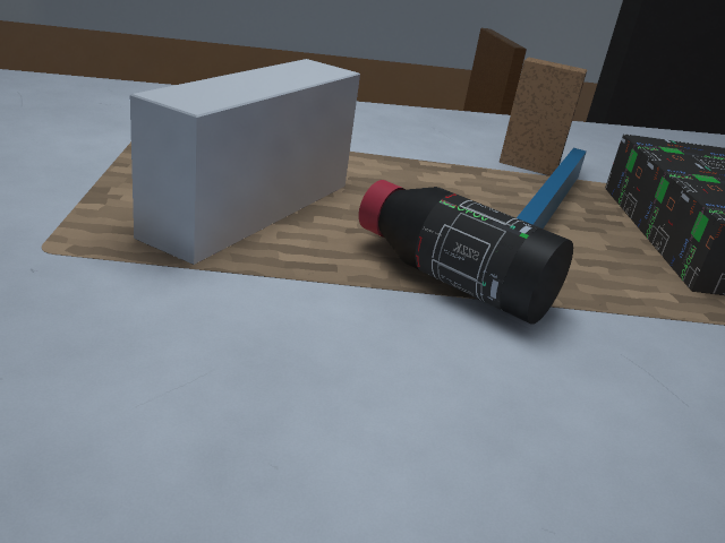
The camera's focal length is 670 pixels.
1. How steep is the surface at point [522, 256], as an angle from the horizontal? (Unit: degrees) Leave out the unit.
48
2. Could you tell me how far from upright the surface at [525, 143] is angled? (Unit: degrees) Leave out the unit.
0
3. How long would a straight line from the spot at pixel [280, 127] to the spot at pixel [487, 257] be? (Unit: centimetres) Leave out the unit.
13.5
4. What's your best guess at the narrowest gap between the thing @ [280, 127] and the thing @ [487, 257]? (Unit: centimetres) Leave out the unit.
5.0
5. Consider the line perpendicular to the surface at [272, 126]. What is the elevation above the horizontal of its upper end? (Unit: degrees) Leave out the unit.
0
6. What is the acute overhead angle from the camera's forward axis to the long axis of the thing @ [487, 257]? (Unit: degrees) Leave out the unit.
56
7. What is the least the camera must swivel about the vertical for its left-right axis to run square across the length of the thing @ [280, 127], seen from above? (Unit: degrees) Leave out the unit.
25
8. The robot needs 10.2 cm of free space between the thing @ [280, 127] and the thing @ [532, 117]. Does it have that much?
yes
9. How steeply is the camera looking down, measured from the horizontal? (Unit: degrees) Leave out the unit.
29
